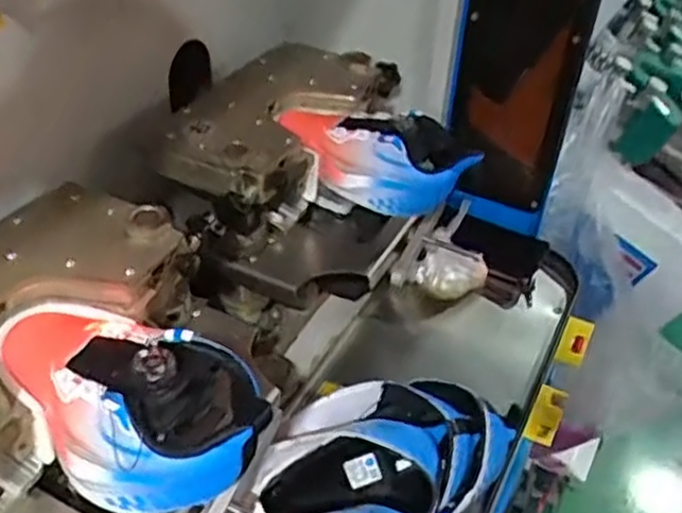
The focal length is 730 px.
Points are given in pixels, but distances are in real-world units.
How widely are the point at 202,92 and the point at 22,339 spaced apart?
42.8 cm

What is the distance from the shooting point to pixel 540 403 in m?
0.820

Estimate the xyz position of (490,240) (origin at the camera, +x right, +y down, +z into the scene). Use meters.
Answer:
(0.198, -0.021, 0.961)

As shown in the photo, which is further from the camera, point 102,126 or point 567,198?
point 567,198

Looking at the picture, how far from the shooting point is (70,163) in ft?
2.544

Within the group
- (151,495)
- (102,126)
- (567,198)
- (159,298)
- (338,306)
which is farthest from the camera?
(567,198)

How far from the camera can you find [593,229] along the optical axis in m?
1.201

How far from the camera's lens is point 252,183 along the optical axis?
70.5 cm

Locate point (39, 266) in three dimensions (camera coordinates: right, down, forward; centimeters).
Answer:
(-23.5, 0.7, 56.9)

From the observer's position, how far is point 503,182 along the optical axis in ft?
3.796

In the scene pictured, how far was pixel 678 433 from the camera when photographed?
1.900m

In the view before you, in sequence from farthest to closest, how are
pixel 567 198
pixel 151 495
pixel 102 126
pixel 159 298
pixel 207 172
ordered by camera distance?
1. pixel 567 198
2. pixel 102 126
3. pixel 207 172
4. pixel 159 298
5. pixel 151 495

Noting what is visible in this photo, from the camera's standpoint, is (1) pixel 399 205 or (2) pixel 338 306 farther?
(2) pixel 338 306

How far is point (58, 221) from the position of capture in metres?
0.612

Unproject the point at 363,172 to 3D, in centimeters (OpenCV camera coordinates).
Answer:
(2.3, -8.5, 73.5)

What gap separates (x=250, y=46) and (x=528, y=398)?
0.565 meters

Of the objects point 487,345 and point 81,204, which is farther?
point 487,345

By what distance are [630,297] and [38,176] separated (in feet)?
3.155

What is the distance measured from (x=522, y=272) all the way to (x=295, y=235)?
1.074 ft

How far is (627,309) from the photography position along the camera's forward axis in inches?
49.04

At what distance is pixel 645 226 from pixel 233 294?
74.3cm

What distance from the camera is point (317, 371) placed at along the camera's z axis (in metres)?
0.850

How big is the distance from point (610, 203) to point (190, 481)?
0.942 m
